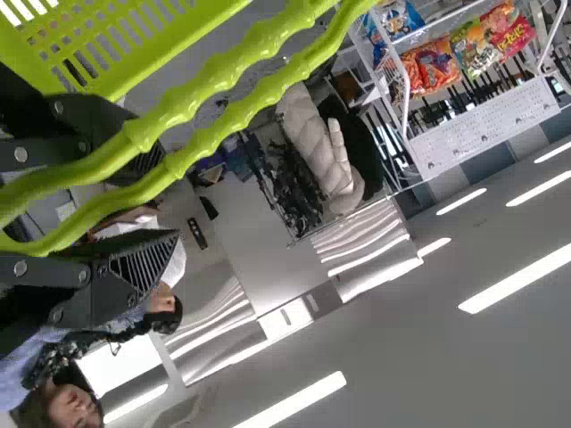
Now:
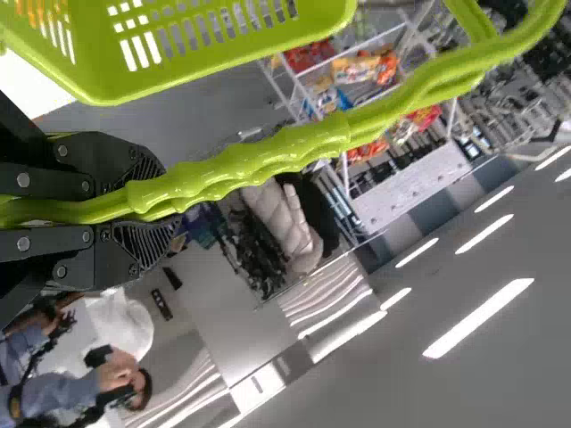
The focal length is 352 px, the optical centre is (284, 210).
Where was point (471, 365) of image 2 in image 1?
[511, 325]
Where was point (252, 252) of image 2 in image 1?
[289, 189]
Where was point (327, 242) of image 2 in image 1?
[370, 184]
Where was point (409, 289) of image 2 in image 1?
[450, 238]
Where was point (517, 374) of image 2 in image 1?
[565, 342]
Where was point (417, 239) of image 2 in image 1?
[463, 187]
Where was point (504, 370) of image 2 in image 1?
[549, 336]
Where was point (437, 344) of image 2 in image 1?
[475, 299]
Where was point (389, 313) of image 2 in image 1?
[425, 261]
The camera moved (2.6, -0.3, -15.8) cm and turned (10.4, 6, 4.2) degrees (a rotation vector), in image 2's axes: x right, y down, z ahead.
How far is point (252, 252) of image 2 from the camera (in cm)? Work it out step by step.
In image 1: (289, 189)
Lens distortion: small
Without the rotation = (289, 189) rotated by (-10.4, -6, -4.2) degrees = (253, 254)
Parallax in y = 254 − 252 = 2 px, too small to triangulate
Estimated depth ≈ 339.6 cm
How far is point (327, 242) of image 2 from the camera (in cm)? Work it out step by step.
In image 1: (370, 184)
Lens distortion: small
Without the rotation = (370, 184) rotated by (-10.4, -6, -4.2) degrees = (332, 243)
Parallax in x = 332 − 327 = 5 px, too small to triangulate
Estimated depth ≈ 358.1 cm
